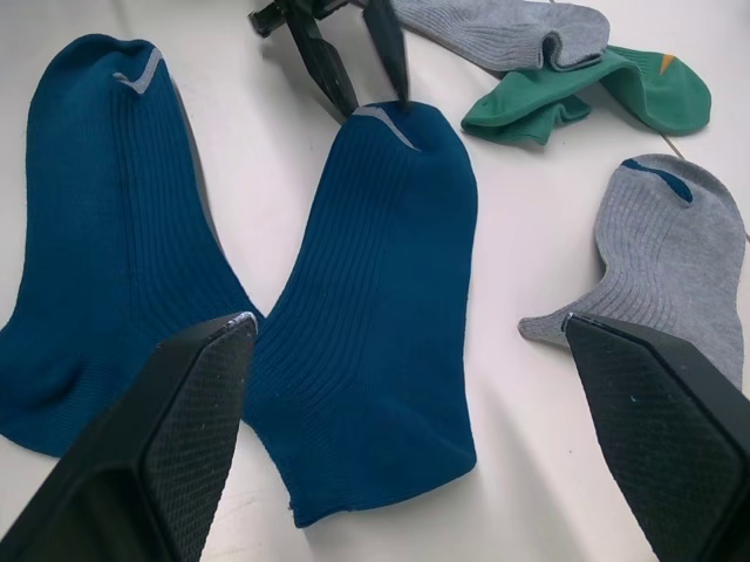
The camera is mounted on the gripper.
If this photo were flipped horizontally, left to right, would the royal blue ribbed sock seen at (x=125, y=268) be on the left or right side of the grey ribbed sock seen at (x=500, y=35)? right
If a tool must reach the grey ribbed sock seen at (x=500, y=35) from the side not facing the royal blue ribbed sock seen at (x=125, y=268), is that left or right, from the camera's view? right
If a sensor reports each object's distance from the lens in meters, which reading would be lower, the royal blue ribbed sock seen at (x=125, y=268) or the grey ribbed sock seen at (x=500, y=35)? the royal blue ribbed sock
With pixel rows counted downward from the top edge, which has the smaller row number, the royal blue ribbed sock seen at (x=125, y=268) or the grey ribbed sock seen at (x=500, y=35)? the grey ribbed sock
